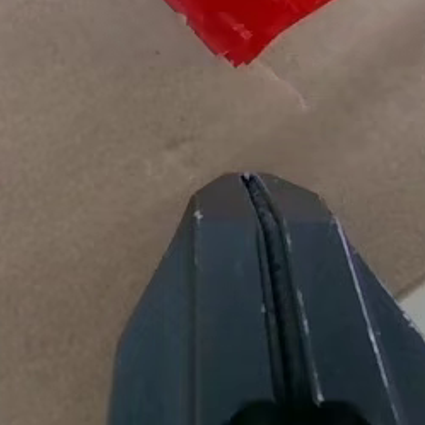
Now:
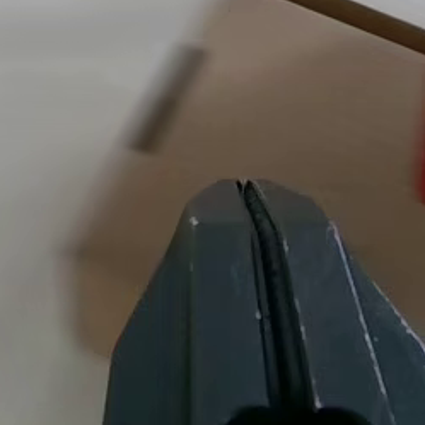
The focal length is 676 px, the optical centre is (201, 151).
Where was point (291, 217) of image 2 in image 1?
on the gripper
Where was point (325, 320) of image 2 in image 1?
on the gripper
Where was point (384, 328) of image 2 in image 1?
on the gripper
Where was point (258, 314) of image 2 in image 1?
on the gripper
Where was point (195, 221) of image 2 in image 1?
on the gripper
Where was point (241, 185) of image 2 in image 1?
on the gripper
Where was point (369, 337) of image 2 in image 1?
on the gripper
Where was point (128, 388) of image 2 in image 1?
on the gripper
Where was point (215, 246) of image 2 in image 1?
on the gripper
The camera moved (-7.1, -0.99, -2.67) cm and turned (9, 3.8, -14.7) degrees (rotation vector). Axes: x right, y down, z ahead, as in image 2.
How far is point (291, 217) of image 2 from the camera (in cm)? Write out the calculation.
Match in image 1: it moves with the camera, so can't triangulate
Depth by eye ≈ 7.4 cm
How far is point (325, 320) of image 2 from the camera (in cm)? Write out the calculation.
Match in image 1: it moves with the camera, so can't triangulate
Depth by eye ≈ 6.2 cm
